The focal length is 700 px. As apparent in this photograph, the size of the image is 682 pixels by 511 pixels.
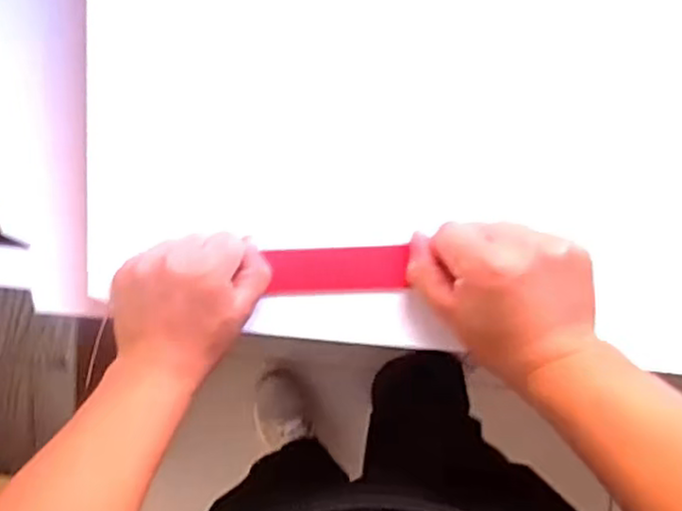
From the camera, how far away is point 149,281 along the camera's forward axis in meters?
0.41

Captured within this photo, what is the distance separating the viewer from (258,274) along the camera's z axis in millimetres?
443

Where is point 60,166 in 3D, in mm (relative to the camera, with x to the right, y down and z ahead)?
(-195, -62, 457)

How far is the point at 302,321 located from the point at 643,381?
0.19 m

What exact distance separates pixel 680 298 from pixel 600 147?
0.13 metres

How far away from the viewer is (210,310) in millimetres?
417

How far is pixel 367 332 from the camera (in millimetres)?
471

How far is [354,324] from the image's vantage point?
0.47 m

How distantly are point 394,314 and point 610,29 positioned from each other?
0.28 meters

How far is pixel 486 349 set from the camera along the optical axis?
1.410ft

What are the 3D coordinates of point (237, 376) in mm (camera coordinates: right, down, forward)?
(-199, 222, 1265)

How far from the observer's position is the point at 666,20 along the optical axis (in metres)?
0.57

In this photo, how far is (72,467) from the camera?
0.33 meters

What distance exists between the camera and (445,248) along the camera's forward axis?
44.1 centimetres

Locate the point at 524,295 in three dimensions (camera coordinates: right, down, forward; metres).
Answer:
(0.092, 0.023, 0.422)
